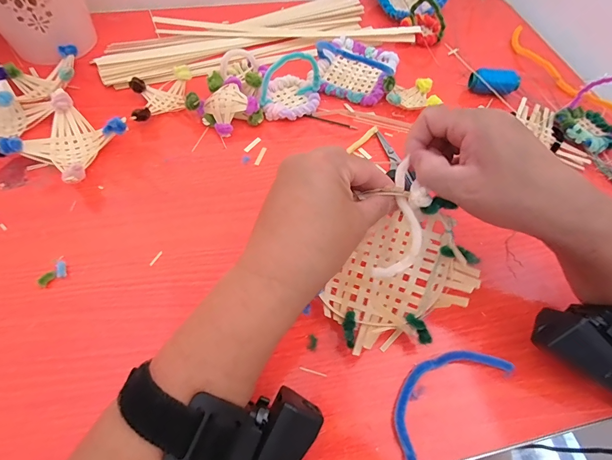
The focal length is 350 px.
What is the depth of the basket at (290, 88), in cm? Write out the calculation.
Edge pixels: (292, 52), (291, 120)
Actual span ~ 7.5 cm
Span in the image = sqrt((292 - 291)**2 + (120 - 52)**2) = 68 px
Depth = focal length * actual span / span in the image = 350 * 7.5 / 68 = 38.6 cm
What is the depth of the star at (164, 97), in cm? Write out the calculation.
Edge pixels: (130, 88), (191, 73)
Actual span ~ 7.0 cm
Span in the image = sqrt((191 - 130)**2 + (88 - 73)**2) = 63 px
Depth = focal length * actual span / span in the image = 350 * 7.0 / 63 = 38.9 cm
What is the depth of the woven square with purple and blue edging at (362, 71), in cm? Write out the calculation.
Edge pixels: (317, 61), (398, 61)
Actual span ~ 9.7 cm
Span in the image = 398 - 317 = 81 px
Depth = focal length * actual span / span in the image = 350 * 9.7 / 81 = 41.9 cm
